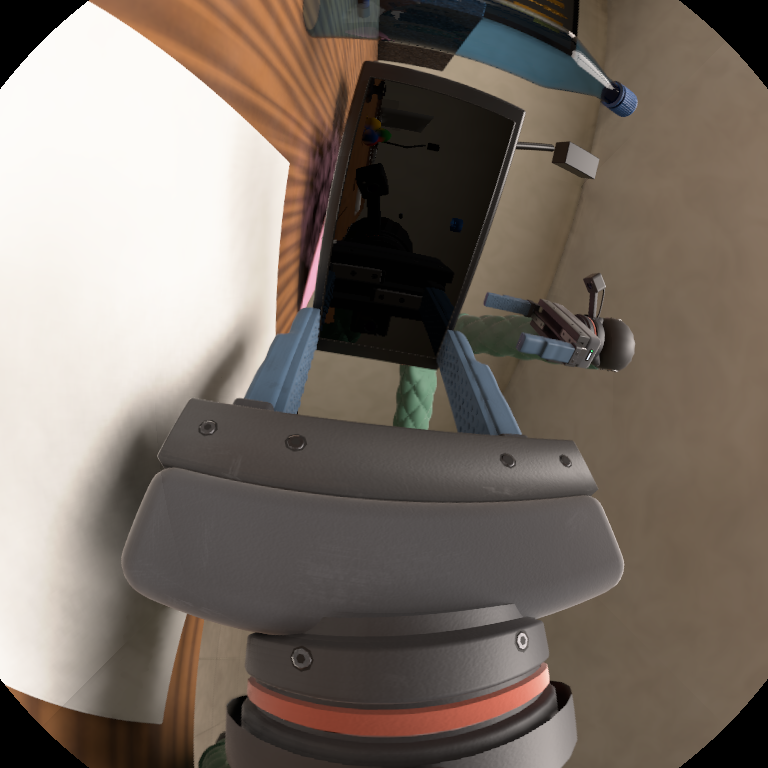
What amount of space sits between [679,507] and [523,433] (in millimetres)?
2244

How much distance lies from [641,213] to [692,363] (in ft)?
4.38

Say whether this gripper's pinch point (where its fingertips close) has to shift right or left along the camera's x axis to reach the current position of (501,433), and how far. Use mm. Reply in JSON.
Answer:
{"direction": "right", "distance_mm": 41}

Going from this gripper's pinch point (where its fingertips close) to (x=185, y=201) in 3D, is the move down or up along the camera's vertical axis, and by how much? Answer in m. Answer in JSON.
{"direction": "up", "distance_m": 0.038}

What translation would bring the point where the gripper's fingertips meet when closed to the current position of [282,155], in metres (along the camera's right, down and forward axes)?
(-0.072, -0.138, 0.005)

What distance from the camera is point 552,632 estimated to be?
186.0 cm

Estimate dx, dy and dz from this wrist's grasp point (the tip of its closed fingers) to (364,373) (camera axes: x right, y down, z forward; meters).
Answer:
(-0.243, -0.106, 3.497)

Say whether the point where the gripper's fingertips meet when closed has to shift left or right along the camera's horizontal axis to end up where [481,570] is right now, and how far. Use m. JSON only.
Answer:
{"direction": "right", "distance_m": 0.019}

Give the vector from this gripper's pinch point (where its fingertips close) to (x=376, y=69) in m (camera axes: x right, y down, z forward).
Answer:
(-0.002, -0.104, -0.081)

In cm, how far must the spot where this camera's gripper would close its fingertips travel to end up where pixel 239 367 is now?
8.6

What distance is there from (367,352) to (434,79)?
0.14 meters

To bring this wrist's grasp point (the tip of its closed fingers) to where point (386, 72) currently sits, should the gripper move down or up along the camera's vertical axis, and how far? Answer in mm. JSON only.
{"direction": "up", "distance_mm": 102}

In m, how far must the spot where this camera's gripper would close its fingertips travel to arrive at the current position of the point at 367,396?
3.75

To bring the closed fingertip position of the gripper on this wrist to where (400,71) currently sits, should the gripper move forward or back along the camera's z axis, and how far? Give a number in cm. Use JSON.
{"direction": "back", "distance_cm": 8.0}

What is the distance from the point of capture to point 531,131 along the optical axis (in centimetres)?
183.2

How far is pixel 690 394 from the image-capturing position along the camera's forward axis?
117.9cm

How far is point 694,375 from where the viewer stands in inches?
45.31

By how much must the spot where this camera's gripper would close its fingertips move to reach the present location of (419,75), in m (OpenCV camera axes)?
(0.016, -0.102, -0.079)

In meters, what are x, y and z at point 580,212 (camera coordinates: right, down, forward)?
(2.112, -1.843, 2.255)

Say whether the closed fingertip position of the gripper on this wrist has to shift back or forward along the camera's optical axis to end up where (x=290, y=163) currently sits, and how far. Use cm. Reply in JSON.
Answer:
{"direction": "forward", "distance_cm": 2.7}
